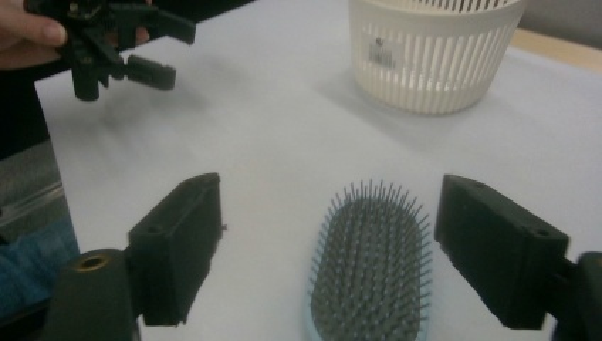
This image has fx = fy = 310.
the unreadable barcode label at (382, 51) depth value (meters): 0.28
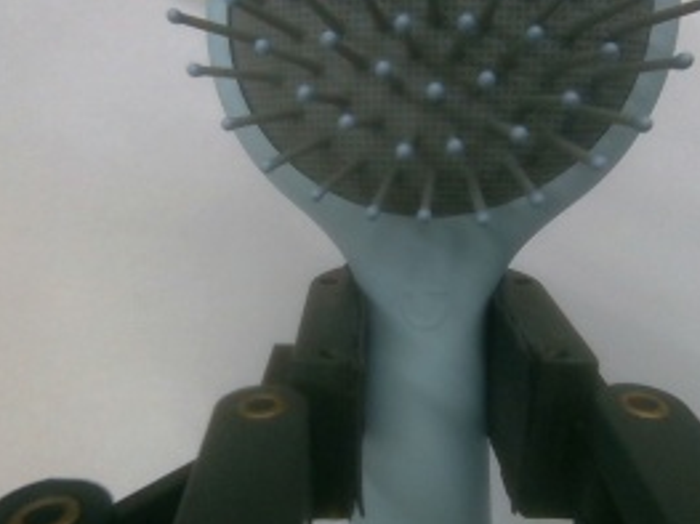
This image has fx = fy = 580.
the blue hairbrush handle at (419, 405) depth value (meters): 0.09
